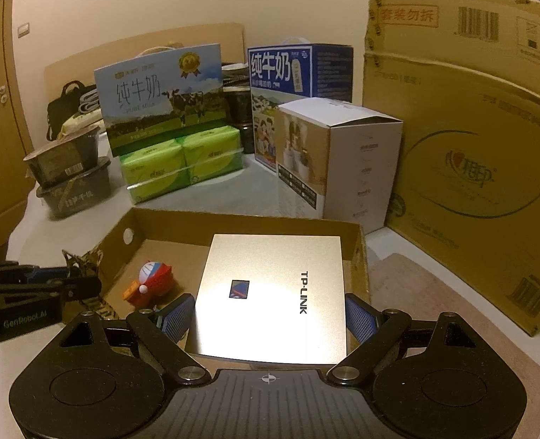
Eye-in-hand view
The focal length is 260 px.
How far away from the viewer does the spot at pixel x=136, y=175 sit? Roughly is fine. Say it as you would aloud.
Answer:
Forty-six centimetres.
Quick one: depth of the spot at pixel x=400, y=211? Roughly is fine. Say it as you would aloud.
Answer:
Thirty-eight centimetres.
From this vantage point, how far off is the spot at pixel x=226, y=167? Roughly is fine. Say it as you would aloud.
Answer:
Fifty-seven centimetres.
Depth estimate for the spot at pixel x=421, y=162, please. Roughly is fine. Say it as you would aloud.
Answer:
Thirty-one centimetres.
